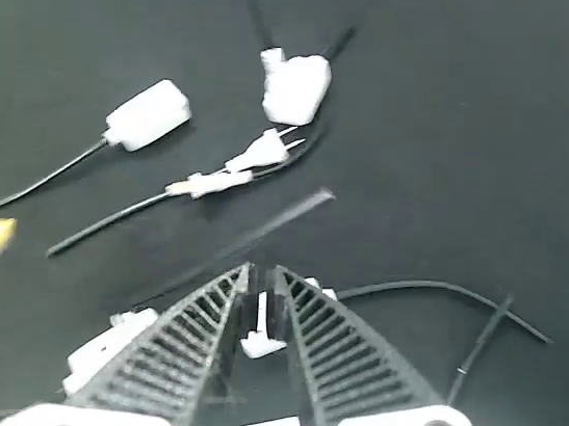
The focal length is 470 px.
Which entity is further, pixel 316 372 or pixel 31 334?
pixel 31 334

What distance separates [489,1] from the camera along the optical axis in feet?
1.145

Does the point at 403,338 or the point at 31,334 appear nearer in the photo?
the point at 403,338

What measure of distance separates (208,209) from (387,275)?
121mm

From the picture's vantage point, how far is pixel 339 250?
0.286 metres

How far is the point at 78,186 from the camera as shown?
1.070 feet

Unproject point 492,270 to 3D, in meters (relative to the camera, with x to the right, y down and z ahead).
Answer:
(0.119, 0.033, 0.271)

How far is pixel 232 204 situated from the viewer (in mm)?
307

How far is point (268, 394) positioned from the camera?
10.21 inches

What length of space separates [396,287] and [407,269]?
13 millimetres

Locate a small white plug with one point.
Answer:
(264,325)

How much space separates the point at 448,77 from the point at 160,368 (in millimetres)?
300

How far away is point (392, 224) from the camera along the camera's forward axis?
289 mm

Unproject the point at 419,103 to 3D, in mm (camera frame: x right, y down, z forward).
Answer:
(92, -75, 321)

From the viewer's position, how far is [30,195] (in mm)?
328

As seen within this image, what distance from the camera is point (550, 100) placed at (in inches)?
12.21

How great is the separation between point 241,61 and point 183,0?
8.4cm
